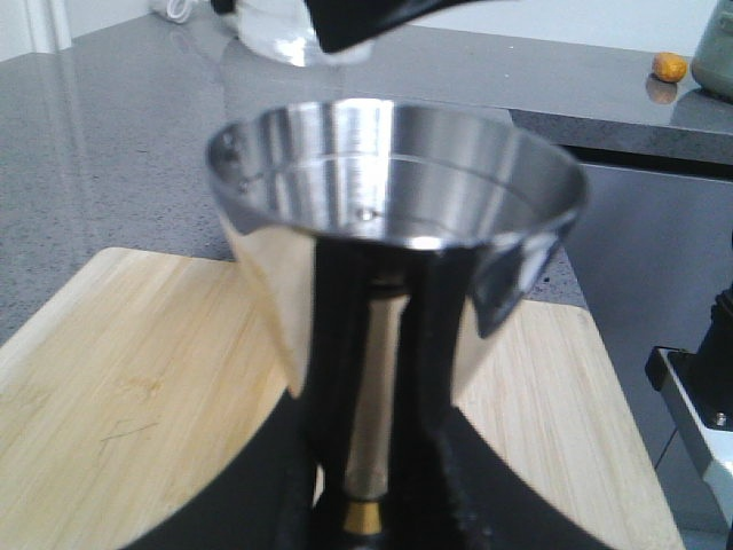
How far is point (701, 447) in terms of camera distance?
402mm

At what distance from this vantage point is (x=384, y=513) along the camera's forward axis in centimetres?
8.8

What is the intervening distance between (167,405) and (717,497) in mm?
370

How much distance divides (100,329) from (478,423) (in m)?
0.177

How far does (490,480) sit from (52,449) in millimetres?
195

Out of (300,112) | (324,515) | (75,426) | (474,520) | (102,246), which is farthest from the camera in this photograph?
(102,246)

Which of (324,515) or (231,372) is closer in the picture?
(324,515)

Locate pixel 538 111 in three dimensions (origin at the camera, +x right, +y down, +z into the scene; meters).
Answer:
(0.223, -0.183, 0.738)

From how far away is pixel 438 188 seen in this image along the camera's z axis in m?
0.118

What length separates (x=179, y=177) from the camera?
18.30 inches

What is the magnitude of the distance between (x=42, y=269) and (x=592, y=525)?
0.314 metres

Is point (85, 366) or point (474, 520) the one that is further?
point (85, 366)

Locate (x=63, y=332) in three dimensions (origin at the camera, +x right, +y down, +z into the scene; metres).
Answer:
(-0.140, 0.037, 0.262)

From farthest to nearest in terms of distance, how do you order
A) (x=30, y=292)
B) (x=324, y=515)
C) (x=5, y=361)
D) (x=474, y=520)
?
(x=30, y=292), (x=5, y=361), (x=324, y=515), (x=474, y=520)

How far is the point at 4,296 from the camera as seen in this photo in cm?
31.1

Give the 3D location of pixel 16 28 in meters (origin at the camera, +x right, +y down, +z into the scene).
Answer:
(-0.443, -0.283, 0.719)

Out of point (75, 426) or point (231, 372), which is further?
point (231, 372)

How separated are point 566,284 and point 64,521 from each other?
0.302 meters

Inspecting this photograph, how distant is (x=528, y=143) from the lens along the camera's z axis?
10.6 centimetres

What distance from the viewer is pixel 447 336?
2.82 inches

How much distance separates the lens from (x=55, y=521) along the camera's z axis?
0.185m

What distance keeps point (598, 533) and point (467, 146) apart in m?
0.156

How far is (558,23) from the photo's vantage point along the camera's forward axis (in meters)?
1.235
